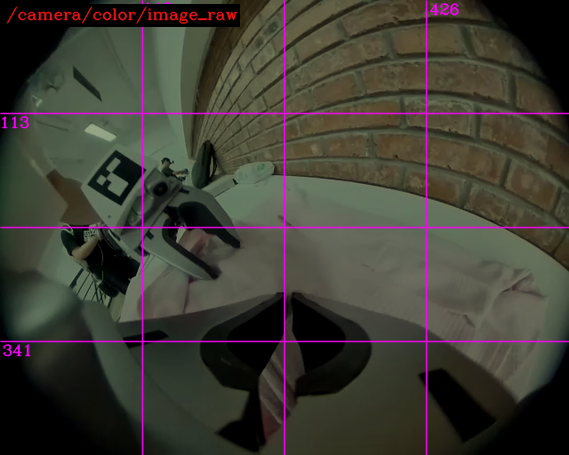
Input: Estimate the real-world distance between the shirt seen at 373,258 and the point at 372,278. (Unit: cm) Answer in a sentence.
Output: They're about 2.4cm apart.
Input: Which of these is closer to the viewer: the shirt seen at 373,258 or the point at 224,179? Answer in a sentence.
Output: It looks like the shirt seen at 373,258 is nearer.
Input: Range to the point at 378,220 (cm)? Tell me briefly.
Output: Looks like 16.2cm.
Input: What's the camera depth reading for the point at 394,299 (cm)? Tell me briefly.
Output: 8.6cm.
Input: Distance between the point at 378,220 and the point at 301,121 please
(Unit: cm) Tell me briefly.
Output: Just about 31.4cm.
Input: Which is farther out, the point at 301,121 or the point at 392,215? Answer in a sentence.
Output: That would be the point at 301,121.
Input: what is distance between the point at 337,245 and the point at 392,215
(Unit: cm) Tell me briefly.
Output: About 10.0cm.
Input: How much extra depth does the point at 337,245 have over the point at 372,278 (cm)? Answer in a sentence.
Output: I'd say 4.3cm.
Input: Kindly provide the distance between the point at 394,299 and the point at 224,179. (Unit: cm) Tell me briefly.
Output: Around 116.6cm.
